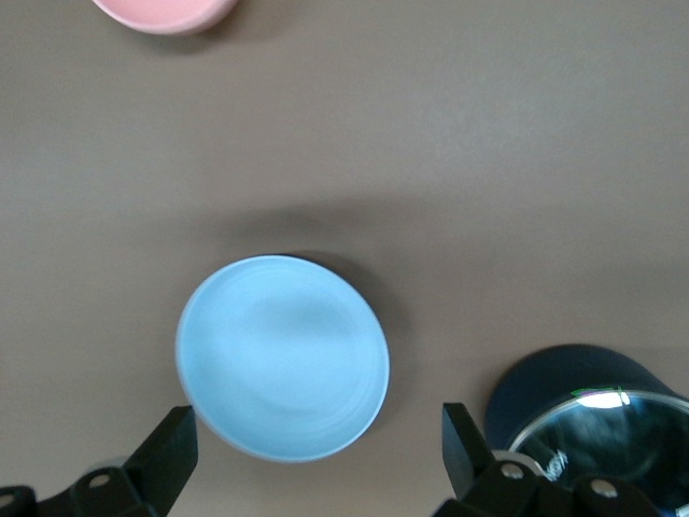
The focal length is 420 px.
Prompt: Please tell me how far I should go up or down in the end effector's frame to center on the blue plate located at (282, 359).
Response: 6.5 centimeters down

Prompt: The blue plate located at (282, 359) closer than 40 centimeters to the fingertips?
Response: yes

